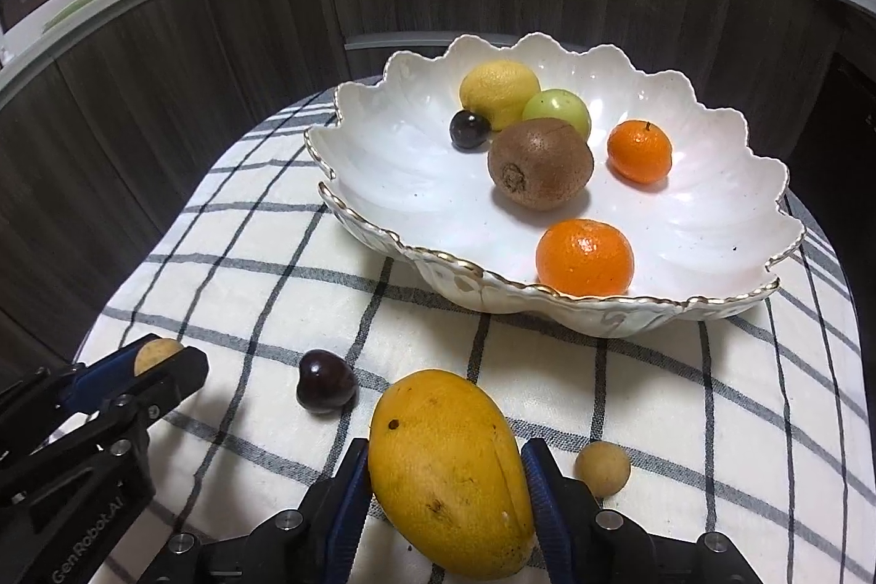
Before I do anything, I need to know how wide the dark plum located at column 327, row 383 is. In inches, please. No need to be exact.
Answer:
1 inch
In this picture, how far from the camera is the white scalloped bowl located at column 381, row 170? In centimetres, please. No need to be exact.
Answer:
21 centimetres
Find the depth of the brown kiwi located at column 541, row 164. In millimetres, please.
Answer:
174 millimetres
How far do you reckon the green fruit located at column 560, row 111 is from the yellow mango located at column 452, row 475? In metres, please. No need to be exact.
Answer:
0.22 metres
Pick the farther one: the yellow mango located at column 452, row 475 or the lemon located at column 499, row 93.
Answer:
the lemon
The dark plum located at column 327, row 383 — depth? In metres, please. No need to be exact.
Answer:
0.15 metres
